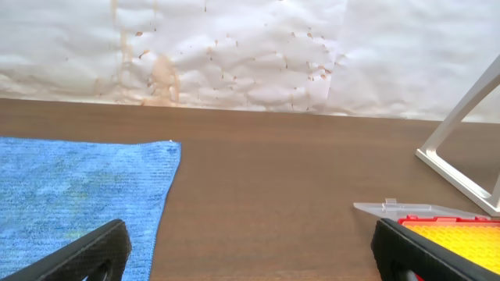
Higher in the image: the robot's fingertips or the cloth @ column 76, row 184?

The cloth @ column 76, row 184 is higher in the image.

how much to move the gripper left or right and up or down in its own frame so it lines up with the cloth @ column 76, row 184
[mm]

To line the gripper up with the cloth @ column 76, row 184 in its own frame, it should move 246 mm to the left and 134 mm down.

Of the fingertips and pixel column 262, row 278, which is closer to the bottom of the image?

Pixel column 262, row 278 is nearer the bottom of the image than the fingertips.

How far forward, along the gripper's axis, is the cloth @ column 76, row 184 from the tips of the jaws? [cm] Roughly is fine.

Around 20 cm forward.

